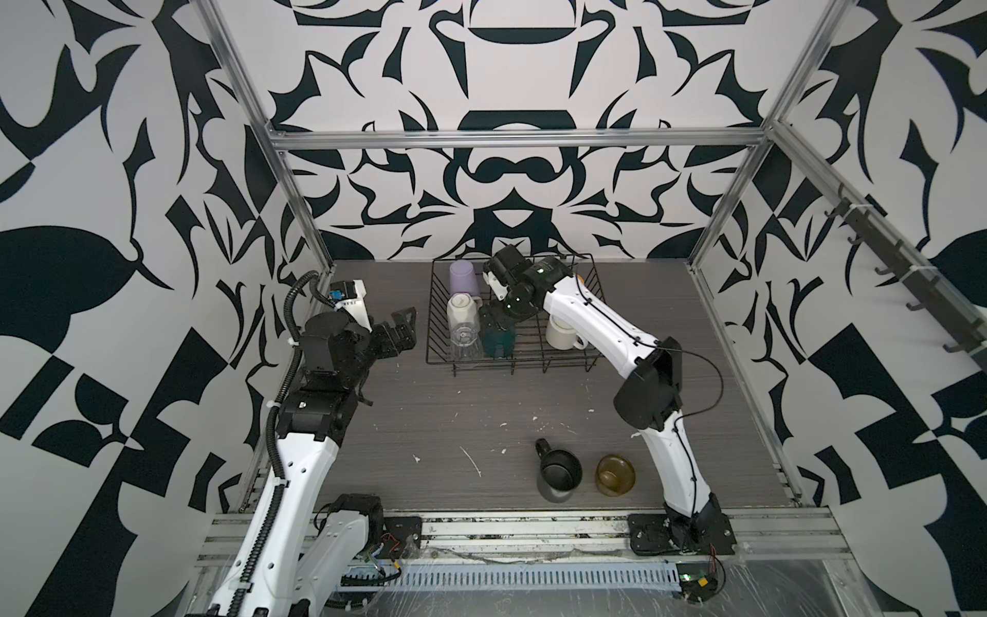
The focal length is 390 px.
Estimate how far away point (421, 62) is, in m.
0.838
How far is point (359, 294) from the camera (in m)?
0.634
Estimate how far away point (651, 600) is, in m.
0.691
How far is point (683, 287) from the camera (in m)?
1.220
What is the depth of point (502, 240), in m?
1.222
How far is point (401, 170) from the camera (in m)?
1.033
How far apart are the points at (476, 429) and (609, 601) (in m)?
0.405
